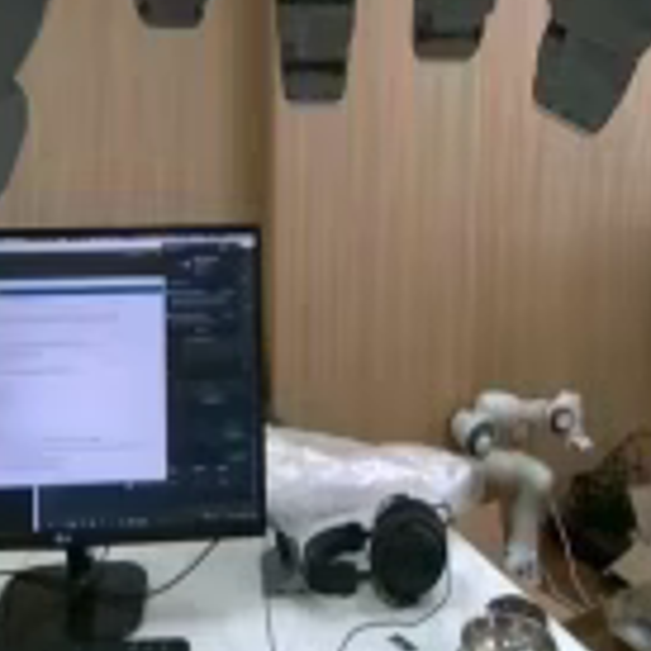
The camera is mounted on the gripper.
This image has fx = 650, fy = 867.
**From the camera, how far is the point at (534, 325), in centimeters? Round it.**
Its depth is about 295 cm.

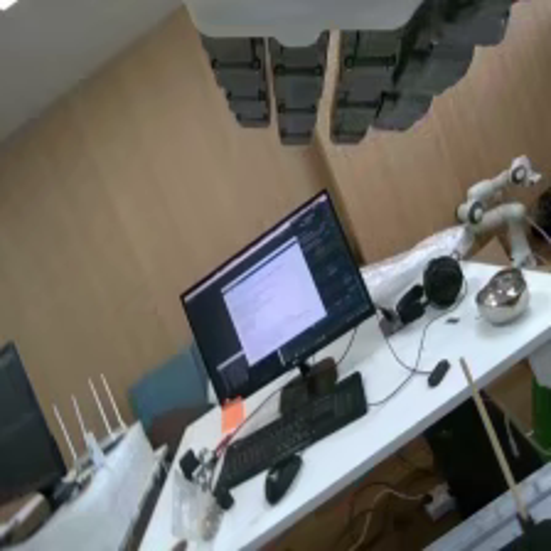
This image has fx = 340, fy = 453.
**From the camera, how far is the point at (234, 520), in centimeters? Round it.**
Its depth is about 78 cm.

